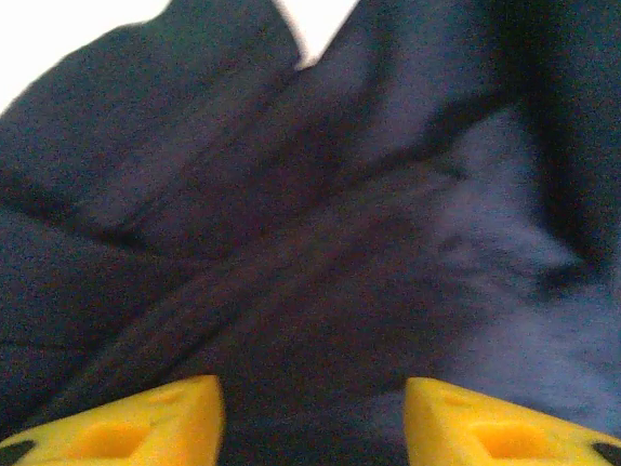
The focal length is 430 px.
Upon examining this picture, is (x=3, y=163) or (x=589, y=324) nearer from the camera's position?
(x=3, y=163)

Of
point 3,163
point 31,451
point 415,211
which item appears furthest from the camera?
point 415,211

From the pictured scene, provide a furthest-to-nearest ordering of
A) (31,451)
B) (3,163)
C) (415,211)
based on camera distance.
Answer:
(415,211), (3,163), (31,451)

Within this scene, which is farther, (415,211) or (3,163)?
(415,211)

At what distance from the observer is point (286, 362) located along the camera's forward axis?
4.20 inches

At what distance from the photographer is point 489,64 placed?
10.8cm

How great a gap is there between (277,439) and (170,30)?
100mm

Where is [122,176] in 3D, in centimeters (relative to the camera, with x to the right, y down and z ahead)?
(-3.7, -1.1, 8.4)

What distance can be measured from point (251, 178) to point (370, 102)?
3.3cm

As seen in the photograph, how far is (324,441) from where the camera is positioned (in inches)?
4.47

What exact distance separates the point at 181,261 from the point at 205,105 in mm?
34

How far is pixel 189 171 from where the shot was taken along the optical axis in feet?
0.289

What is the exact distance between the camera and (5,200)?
81 mm

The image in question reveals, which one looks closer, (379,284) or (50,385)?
(50,385)

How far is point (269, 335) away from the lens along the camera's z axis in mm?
104

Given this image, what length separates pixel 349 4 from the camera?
0.321 ft

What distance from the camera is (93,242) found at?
8.2 centimetres

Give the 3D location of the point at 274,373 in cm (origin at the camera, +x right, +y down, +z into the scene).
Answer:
(-0.9, 3.5, 10.6)

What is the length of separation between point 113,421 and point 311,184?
60 mm

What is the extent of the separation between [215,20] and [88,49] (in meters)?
0.026

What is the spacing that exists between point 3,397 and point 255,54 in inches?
3.34

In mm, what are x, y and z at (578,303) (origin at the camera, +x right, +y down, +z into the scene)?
(73, 19, 116)

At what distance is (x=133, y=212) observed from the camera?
3.35 inches
